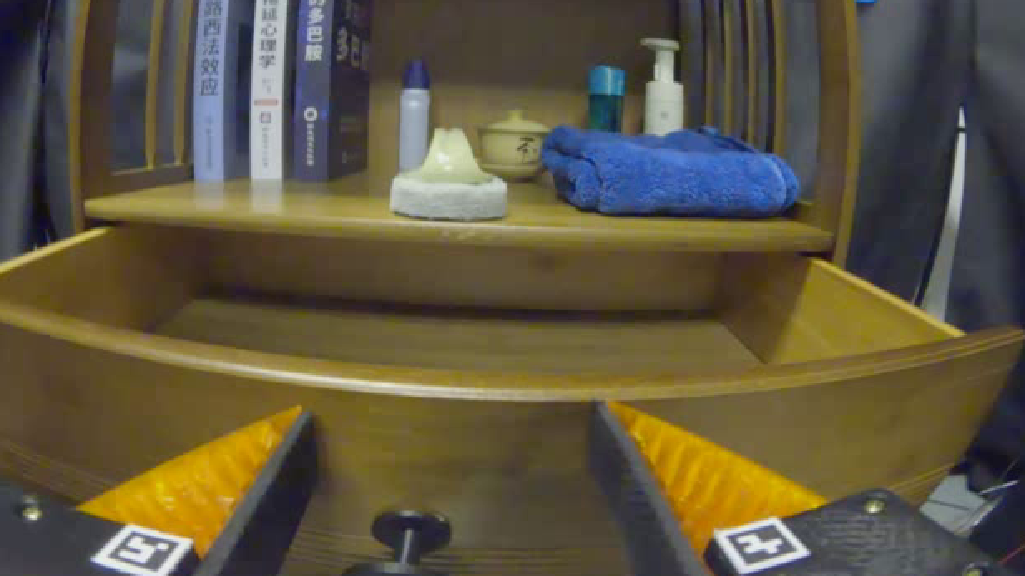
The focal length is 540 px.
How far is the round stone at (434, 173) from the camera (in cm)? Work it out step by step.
Physical size: about 6.2 cm
Endpoints: (400, 172), (497, 176)
Size in the image = sqrt((497 - 400)^2 + (176 - 172)^2) = 97 px
Depth = focal length * physical size / size in the image = 540 * 6.2 / 97 = 34.5 cm
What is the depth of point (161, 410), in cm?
15.3
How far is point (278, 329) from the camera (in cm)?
40.9
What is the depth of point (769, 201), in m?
0.359
